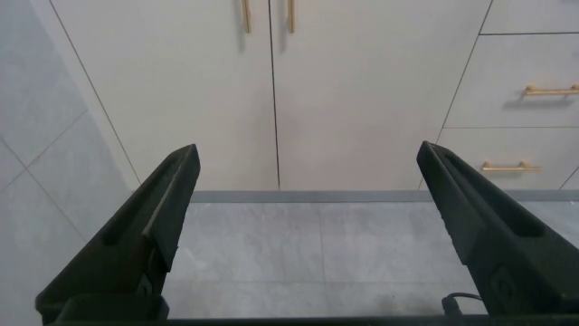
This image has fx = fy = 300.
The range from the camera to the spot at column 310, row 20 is 56.6 centimeters.
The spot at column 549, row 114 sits 72.5 centimeters from the camera.
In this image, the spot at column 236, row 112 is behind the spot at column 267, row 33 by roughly 12.3 centimeters.
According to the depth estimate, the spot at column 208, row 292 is 78.9 centimeters from the camera.
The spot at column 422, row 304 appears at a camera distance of 75.9 centimeters.
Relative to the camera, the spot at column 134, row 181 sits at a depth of 85.5 centimeters.
